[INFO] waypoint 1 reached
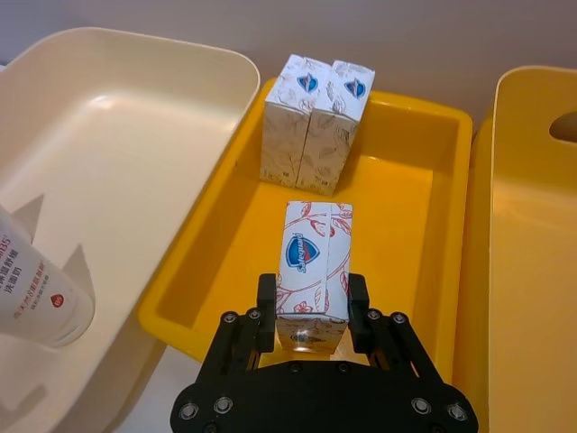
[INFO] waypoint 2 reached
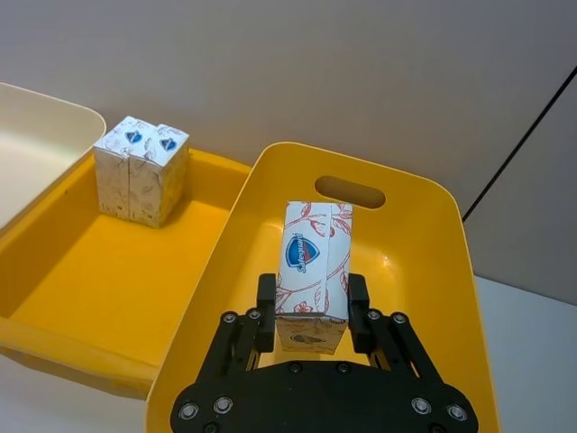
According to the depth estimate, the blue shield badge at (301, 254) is 6.5 inches from the camera.
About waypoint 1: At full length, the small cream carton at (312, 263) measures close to 3.1 inches.
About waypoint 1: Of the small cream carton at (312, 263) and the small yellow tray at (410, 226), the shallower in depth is the small cream carton.
